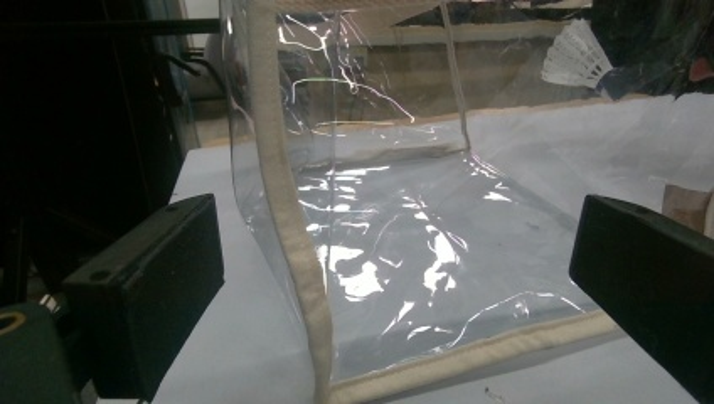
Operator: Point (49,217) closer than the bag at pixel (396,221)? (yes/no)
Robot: no
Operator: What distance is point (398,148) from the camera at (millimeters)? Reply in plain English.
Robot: Point (398,148) lies at roughly 394 millimeters from the camera.
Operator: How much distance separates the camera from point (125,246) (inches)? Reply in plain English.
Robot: Point (125,246) has a depth from the camera of 2.6 inches.
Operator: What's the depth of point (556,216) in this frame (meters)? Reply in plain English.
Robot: The range from the camera to point (556,216) is 0.278 meters.
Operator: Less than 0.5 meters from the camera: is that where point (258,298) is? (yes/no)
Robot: yes
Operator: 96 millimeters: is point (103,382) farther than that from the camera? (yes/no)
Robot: no
